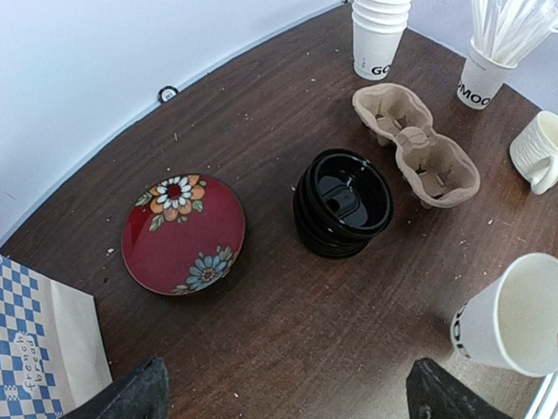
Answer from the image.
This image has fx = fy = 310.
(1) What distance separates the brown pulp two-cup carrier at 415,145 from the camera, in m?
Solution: 0.372 meters
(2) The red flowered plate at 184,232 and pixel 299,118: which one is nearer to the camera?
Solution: the red flowered plate at 184,232
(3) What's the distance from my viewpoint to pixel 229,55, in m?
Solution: 0.574 meters
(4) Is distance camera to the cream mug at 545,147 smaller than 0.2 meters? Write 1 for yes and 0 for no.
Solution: 0
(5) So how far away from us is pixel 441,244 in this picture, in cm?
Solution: 34.5 centimeters
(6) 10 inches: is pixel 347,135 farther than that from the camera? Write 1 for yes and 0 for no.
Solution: 1
